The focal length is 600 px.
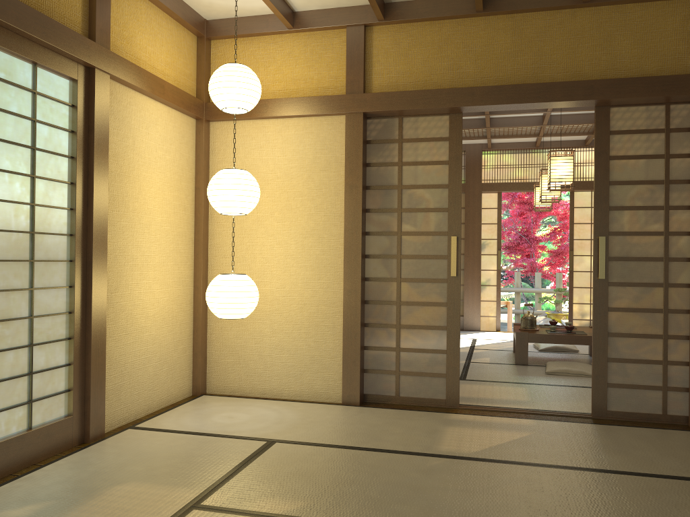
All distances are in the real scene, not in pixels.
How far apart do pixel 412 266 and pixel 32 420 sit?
2.73 meters

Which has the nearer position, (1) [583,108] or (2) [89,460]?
(2) [89,460]

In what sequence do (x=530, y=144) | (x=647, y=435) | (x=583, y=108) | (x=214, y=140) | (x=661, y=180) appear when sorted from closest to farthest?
(x=647, y=435) → (x=661, y=180) → (x=214, y=140) → (x=583, y=108) → (x=530, y=144)

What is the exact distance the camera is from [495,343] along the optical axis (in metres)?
8.05

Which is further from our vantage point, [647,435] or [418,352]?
[418,352]

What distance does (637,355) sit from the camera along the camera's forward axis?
13.8 feet

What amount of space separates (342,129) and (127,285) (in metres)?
1.96

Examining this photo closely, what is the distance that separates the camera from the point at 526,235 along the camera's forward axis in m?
12.2

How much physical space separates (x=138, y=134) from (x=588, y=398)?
3993mm

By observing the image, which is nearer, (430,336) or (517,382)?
(430,336)

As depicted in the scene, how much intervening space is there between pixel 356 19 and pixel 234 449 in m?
3.20

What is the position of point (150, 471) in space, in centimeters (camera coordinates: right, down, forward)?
(-99, 109, 306)

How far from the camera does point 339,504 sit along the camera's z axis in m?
2.67

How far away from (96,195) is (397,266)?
2215 mm

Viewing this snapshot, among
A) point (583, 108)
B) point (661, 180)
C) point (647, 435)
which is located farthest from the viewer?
point (583, 108)

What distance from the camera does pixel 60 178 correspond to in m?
3.38

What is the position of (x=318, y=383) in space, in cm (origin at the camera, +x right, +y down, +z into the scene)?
(-21, 97, 466)

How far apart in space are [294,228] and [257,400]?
1370 mm

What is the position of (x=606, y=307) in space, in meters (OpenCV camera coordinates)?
(1.86, 0.35, 4.26)

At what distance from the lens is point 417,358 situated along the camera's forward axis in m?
4.60

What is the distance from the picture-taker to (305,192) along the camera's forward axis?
15.4ft

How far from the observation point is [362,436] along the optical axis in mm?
3710

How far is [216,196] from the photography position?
397 centimetres
